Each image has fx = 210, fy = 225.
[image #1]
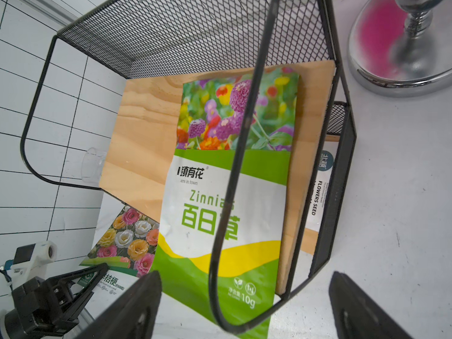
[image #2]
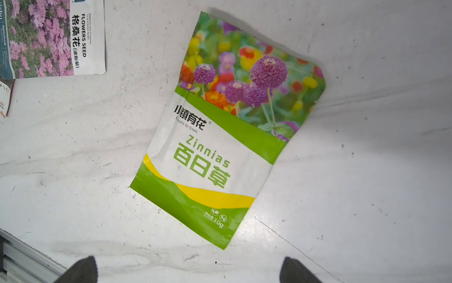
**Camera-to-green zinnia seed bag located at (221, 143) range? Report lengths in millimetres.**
200

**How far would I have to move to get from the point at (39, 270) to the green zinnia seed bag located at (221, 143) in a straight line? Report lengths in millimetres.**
353

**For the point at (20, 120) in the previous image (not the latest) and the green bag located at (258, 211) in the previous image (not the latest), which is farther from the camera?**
point at (20, 120) in the previous image (not the latest)

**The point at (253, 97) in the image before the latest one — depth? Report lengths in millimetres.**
77

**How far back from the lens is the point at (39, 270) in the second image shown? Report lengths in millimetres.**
283

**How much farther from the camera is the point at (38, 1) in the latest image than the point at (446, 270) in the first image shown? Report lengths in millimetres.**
42

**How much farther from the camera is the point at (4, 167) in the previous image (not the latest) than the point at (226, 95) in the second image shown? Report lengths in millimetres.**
356

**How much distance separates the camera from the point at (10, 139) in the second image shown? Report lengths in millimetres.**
266

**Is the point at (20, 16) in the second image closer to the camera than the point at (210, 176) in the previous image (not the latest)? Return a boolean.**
false

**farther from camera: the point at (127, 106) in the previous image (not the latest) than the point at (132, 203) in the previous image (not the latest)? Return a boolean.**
true

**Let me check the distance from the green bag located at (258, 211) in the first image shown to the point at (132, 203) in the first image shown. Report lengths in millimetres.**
168

